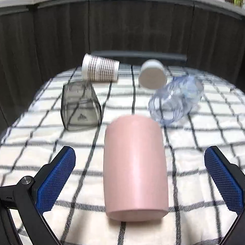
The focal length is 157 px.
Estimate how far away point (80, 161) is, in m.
0.20
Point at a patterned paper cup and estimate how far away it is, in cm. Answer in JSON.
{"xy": [101, 69], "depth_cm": 38.5}
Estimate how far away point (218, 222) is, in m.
0.13
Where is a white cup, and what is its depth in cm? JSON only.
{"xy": [153, 74], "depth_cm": 35.8}
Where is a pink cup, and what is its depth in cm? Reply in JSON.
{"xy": [135, 166], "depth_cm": 12.3}
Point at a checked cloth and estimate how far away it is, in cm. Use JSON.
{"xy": [231, 123], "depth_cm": 28.9}
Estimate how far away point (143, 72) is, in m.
0.36
